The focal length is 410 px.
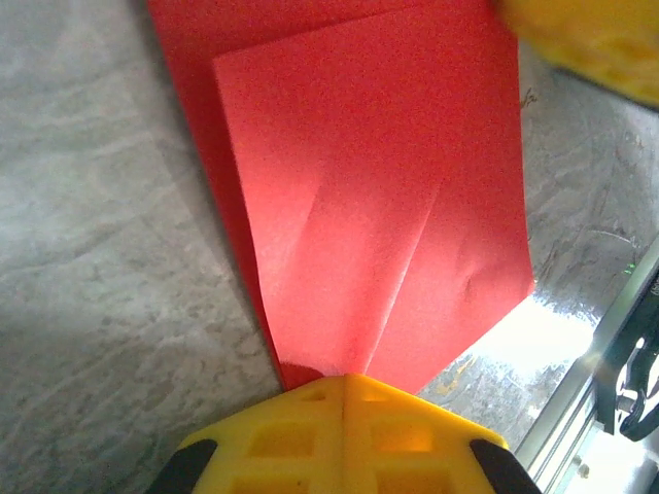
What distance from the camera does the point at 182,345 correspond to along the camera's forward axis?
0.07 metres

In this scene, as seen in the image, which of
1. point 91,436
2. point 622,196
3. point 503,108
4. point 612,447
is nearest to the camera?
point 91,436

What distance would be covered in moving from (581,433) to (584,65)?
0.778 ft

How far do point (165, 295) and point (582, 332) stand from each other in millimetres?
211

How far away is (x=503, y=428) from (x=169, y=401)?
146 mm

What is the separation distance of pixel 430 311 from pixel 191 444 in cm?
6.8

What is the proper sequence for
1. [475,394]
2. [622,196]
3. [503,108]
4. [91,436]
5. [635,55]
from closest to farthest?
[91,436], [635,55], [503,108], [475,394], [622,196]

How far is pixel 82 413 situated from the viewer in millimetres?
59

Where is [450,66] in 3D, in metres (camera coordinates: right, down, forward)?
(0.026, -0.041, 0.091)

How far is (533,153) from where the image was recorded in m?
0.13

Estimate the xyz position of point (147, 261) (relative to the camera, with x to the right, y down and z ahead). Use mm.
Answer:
(-28, 2, 60)

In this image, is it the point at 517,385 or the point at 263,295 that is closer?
the point at 263,295

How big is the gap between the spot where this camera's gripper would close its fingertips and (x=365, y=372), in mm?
9

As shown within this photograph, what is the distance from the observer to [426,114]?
90 mm

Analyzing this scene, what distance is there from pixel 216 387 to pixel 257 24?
6.1 cm

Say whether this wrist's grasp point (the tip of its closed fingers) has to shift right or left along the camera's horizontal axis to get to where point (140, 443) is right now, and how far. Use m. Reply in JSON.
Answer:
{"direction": "left", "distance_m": 0.033}

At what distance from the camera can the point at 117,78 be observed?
5.2 cm

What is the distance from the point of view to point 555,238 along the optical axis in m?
0.15

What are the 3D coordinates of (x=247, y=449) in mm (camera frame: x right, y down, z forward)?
(-14, 32, 63)

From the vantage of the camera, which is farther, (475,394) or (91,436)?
(475,394)

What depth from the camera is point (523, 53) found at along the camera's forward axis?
0.11m

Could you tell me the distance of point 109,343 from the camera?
2.33 inches

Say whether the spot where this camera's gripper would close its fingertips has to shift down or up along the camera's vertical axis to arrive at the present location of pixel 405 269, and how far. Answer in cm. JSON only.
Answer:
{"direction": "up", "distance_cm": 3.0}

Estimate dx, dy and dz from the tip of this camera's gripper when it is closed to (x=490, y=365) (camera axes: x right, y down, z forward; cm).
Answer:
(5.4, 0.7, 5.0)

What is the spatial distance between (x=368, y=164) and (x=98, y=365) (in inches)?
2.30

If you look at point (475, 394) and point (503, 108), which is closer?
point (503, 108)

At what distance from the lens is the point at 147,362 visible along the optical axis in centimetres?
6.4
